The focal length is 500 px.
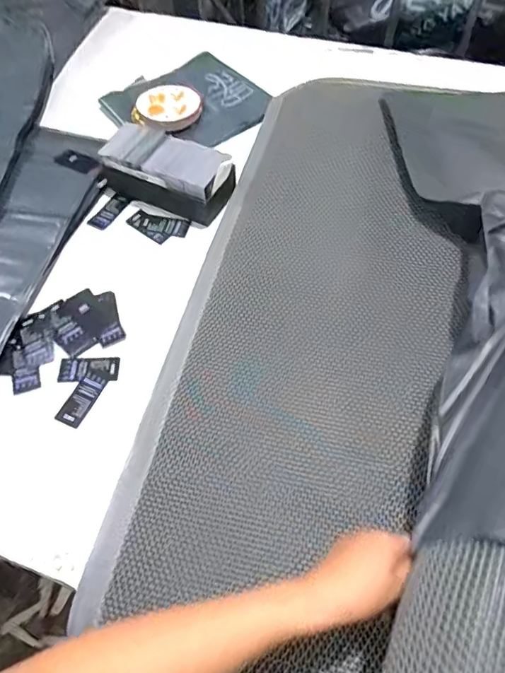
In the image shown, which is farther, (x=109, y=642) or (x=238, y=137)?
(x=238, y=137)

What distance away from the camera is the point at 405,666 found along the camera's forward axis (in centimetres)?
37.9

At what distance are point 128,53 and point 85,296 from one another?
0.721 metres

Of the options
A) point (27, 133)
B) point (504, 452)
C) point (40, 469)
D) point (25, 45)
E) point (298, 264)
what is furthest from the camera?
point (25, 45)

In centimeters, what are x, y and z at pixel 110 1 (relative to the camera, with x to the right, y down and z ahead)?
(-35.2, -83.2, 123.7)

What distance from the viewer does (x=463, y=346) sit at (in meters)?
0.598

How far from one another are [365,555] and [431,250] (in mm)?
472

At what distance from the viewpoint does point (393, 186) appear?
0.801 m

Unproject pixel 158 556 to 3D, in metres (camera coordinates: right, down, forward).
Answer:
(-0.103, 0.239, 0.543)

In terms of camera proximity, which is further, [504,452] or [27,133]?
[27,133]

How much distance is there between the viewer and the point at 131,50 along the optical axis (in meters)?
1.189

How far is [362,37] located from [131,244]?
941 mm

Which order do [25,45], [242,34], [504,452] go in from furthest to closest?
[242,34] → [25,45] → [504,452]

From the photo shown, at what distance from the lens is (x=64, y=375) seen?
0.725 metres

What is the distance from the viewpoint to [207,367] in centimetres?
66.2

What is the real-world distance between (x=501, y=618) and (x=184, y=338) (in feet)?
1.537

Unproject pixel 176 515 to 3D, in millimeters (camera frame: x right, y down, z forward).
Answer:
(-86, 204, 566)

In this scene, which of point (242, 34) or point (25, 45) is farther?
point (242, 34)

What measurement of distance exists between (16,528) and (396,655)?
1.538 ft

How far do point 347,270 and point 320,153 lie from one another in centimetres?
23.4

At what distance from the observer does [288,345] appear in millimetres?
709

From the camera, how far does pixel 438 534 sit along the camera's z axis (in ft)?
1.389

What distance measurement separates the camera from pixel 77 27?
1.167m
